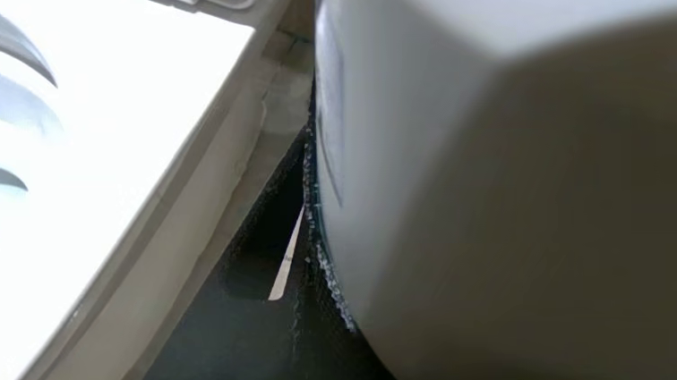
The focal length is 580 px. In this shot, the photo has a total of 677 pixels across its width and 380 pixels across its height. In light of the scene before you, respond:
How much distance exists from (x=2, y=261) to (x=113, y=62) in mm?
203

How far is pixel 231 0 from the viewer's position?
44.9 centimetres

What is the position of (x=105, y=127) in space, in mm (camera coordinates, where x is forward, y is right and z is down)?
(429, -164, -45)

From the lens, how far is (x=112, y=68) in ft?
1.45

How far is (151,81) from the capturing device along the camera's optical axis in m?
0.44

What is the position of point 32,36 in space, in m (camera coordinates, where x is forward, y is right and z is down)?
(0.433, -0.216, -0.111)

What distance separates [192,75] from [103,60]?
0.06 meters

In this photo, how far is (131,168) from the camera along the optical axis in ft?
1.39

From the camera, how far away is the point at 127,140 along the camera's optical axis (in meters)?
0.43

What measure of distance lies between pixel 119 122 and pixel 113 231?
0.262 feet

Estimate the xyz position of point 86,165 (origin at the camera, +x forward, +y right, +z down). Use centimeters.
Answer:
(42.1, -17.2, -1.7)

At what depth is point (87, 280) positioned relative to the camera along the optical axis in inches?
15.69

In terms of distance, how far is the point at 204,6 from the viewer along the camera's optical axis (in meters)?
0.46

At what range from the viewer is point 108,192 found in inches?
16.41

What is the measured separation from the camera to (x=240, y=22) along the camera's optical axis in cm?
46.6
